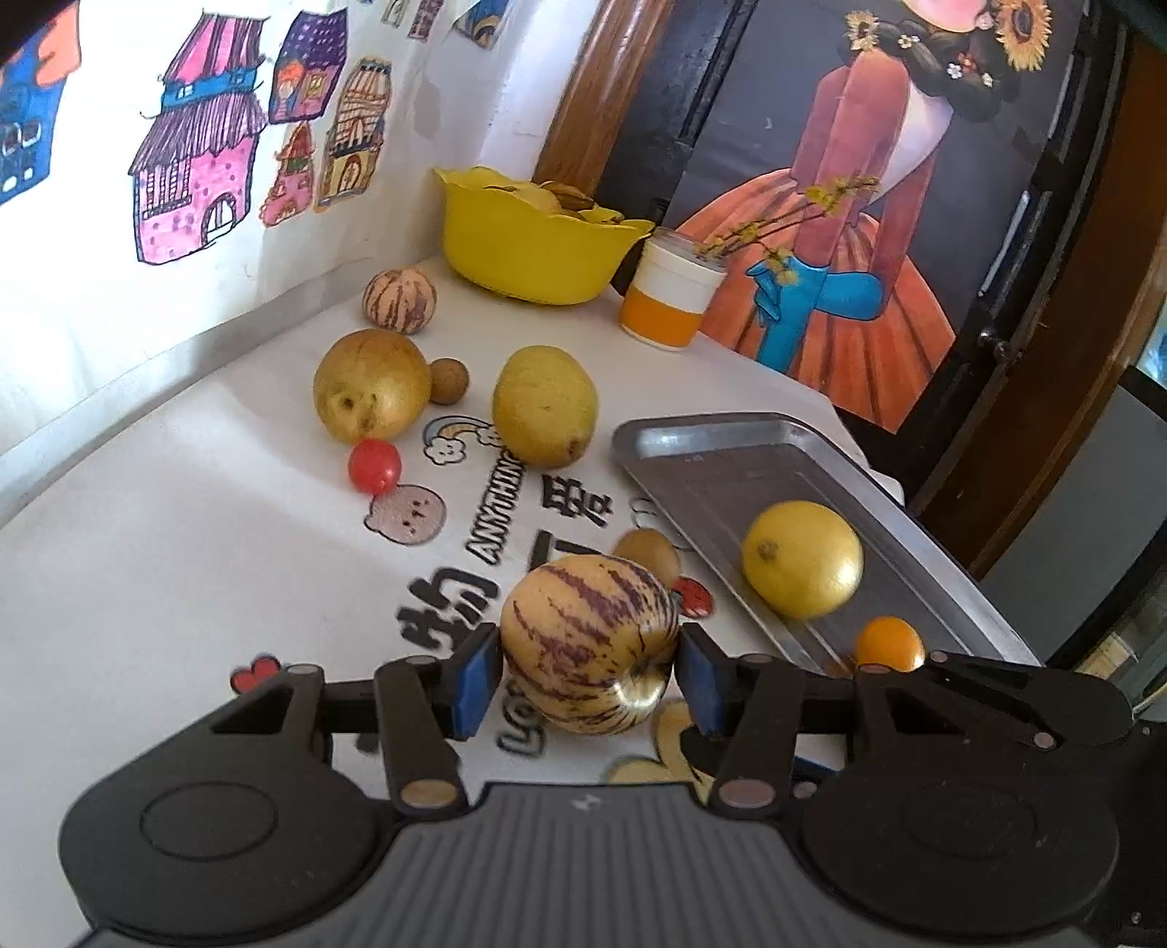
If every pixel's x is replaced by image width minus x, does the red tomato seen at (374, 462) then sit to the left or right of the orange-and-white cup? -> Right.
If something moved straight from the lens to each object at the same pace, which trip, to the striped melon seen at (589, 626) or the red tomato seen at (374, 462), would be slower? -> The red tomato.
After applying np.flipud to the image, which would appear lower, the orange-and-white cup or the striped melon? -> The orange-and-white cup.
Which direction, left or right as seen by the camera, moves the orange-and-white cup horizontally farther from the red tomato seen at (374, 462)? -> Right.
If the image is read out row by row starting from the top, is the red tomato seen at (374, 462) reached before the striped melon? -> Yes.
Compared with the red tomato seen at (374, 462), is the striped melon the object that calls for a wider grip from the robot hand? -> Yes.
